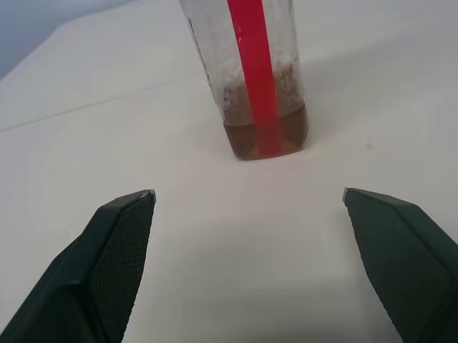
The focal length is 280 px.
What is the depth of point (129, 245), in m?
0.08
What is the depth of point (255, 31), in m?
0.12
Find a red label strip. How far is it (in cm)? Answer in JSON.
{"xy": [247, 12], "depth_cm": 11.7}
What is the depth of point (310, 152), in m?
0.15
